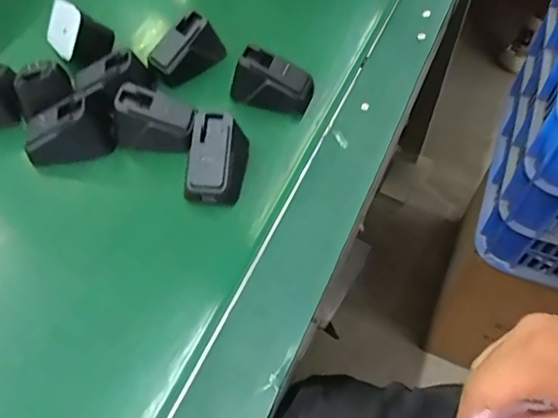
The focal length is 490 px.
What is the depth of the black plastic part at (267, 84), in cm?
42.1
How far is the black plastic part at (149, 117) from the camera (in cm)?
40.8
